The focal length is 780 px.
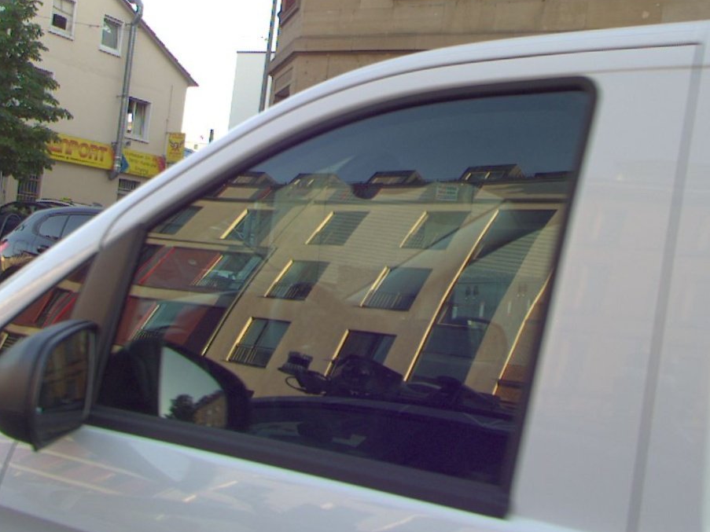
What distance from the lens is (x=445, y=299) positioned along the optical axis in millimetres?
2655

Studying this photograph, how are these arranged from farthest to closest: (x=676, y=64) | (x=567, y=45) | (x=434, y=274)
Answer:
(x=434, y=274) > (x=567, y=45) > (x=676, y=64)

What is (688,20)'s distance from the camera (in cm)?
105

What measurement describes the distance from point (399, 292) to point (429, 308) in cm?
13

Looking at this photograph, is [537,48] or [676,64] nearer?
[676,64]

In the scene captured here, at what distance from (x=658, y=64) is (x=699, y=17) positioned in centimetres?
7

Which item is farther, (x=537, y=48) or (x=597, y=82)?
(x=537, y=48)

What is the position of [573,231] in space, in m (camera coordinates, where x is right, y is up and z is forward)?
(0.30, 0.05, 1.06)

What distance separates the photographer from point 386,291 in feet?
9.26

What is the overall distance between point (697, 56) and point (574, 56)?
0.61 feet

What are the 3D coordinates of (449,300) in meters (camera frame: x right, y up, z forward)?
(0.34, -0.12, 2.77)

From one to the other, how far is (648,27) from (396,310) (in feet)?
5.70

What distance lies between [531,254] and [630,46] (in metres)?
0.34

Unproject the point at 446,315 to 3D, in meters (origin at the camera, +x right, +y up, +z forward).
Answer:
(0.33, -0.17, 2.76)

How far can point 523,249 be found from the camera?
1.10 metres

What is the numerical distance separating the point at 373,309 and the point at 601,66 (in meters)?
1.77

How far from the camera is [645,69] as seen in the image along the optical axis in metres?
1.26

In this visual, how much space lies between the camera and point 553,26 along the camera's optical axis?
113 cm

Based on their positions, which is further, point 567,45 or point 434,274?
point 434,274

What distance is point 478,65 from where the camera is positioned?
134 centimetres

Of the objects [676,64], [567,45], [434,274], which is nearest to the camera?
[676,64]

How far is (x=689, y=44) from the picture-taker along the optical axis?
1169 millimetres

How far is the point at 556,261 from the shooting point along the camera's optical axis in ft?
3.91
